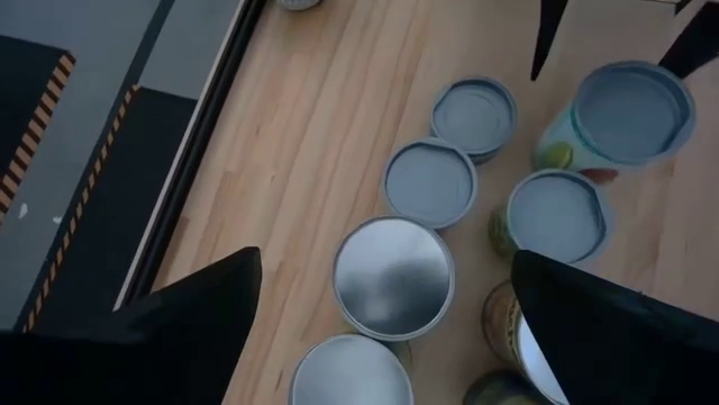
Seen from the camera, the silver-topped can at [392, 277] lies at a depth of 20.1 centimetres.
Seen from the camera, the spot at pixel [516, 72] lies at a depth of 31.1 centimetres.
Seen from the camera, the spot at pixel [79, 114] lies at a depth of 157.4 centimetres.
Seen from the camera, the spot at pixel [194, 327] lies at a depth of 7.0 centimetres.
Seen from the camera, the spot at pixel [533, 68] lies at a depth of 26.7 centimetres.
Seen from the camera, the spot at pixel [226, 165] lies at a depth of 49.1 centimetres.
